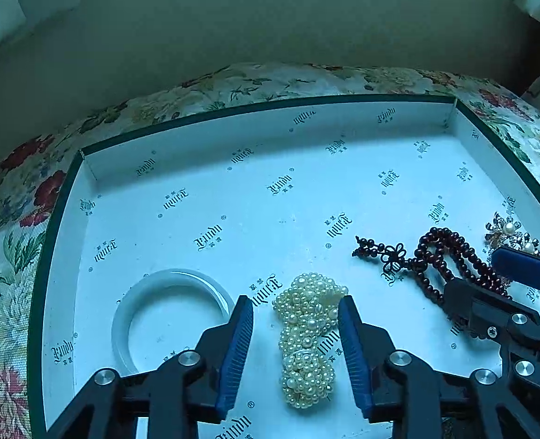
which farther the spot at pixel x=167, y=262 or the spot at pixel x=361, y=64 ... the spot at pixel x=361, y=64
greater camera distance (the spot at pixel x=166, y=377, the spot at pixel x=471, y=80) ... the spot at pixel x=471, y=80
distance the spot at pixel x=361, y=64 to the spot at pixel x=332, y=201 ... 37.4 centimeters
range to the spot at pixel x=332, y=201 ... 18.1 centimeters
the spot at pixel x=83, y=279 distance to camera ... 15.4 centimeters
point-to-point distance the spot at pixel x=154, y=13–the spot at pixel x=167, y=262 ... 35.1 centimeters
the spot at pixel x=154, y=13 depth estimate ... 29.7 centimeters
